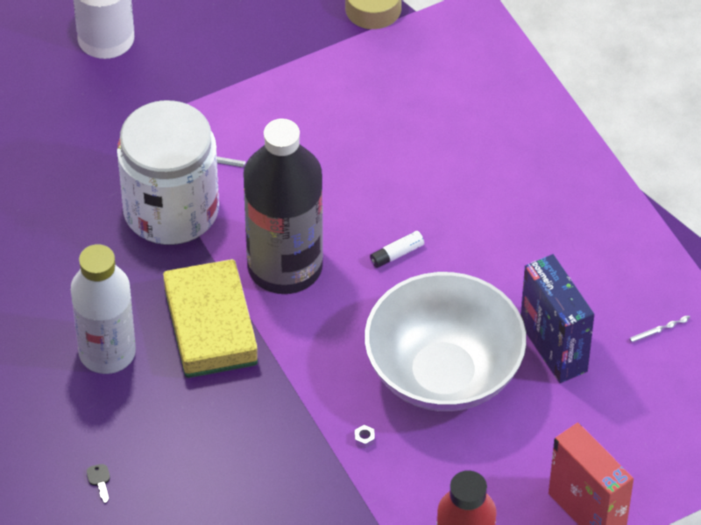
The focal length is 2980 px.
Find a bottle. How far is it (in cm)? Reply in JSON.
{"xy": [102, 311], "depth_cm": 255.6}
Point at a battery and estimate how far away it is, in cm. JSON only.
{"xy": [397, 249], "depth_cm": 269.6}
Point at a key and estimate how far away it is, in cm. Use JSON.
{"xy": [99, 479], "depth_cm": 256.4}
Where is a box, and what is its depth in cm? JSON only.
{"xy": [589, 479], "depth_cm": 247.3}
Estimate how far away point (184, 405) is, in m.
2.612
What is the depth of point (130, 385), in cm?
262.5
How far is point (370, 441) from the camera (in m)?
2.582
